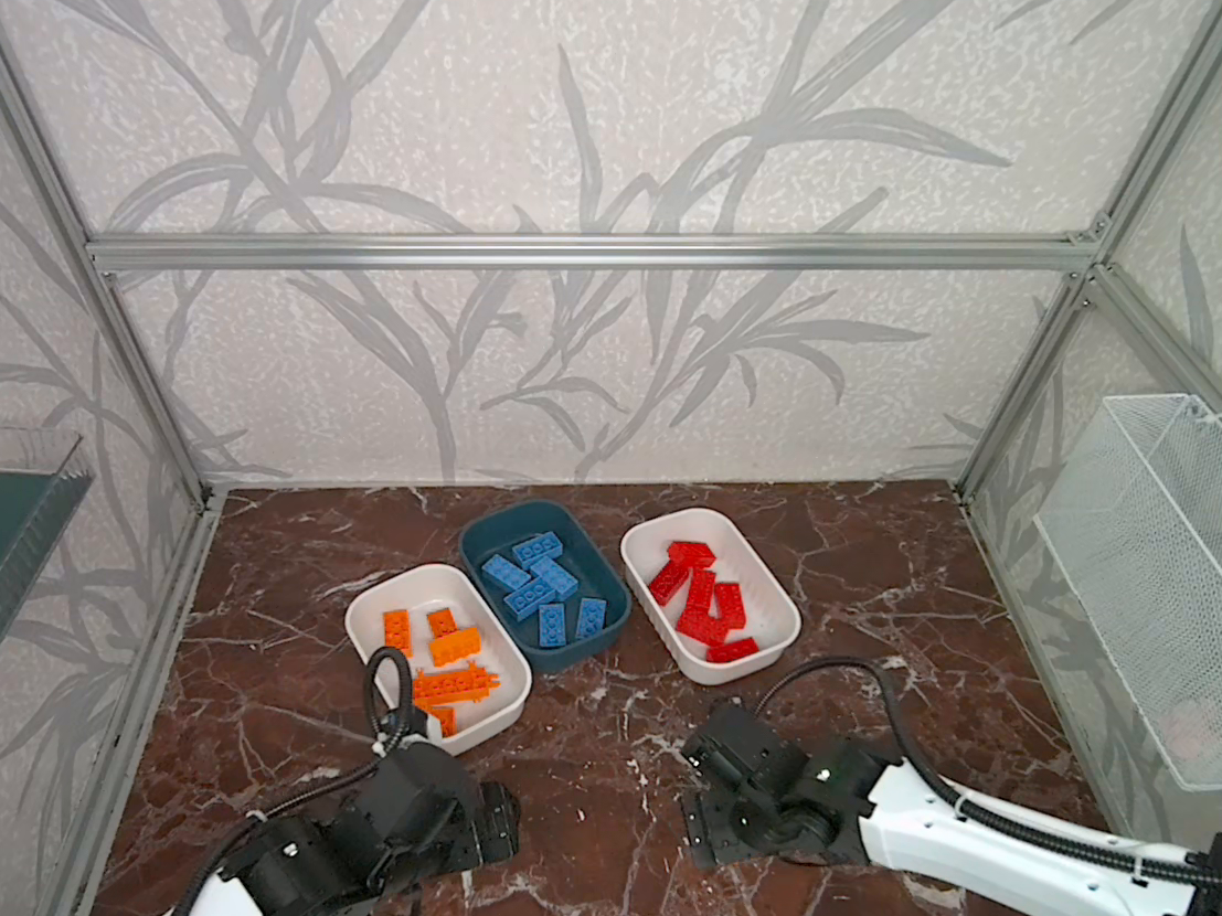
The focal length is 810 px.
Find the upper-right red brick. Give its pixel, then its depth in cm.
(731, 608), 107.5 cm
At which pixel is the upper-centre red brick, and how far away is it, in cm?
(687, 562), 110.2 cm
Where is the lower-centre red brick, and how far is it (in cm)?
(698, 620), 105.8 cm
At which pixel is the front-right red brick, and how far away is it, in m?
(667, 582), 1.083 m
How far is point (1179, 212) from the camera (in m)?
0.869
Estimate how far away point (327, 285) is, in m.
1.016
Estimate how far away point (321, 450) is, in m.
1.218
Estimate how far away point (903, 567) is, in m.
1.135
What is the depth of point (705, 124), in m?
0.877
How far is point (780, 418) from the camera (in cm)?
119.2
